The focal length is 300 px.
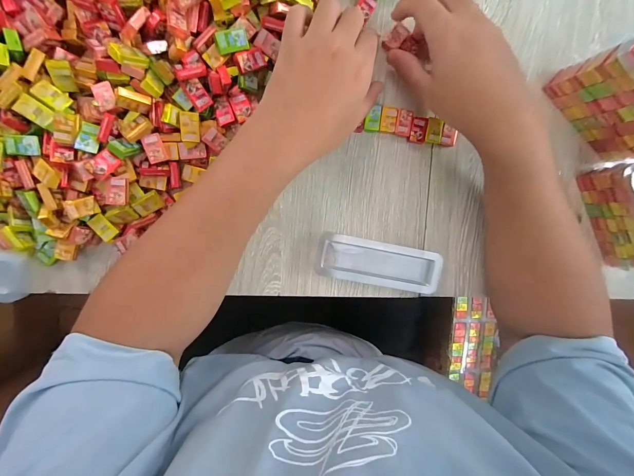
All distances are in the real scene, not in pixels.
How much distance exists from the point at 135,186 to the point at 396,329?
44.0 centimetres

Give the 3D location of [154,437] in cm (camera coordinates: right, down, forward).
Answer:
(-12.5, 15.3, 23.0)

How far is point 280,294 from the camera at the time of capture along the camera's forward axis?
13.27 inches

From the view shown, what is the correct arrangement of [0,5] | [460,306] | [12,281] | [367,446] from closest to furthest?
[367,446] < [0,5] < [12,281] < [460,306]

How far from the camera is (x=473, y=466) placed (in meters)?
0.21

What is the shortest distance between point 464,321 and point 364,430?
57.3 centimetres

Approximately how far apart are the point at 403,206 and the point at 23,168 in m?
0.37

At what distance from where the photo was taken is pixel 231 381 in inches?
13.24

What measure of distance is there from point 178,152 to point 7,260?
19.4 centimetres

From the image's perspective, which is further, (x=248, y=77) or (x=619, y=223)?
(x=619, y=223)

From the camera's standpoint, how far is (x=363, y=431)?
0.749 ft

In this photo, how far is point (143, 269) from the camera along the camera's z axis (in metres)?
0.27

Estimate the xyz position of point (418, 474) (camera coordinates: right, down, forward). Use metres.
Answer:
(0.069, 0.160, 0.202)

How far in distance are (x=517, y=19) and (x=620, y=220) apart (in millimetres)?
250

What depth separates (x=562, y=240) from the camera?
0.917 ft

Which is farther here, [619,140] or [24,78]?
[619,140]

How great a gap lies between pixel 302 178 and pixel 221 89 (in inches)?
4.43

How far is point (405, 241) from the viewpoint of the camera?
0.34 metres

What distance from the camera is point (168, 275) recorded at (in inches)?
10.46

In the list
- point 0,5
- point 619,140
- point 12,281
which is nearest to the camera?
point 0,5

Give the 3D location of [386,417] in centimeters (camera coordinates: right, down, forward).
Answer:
(5.6, 14.5, 24.2)

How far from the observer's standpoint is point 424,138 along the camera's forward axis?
0.32 m
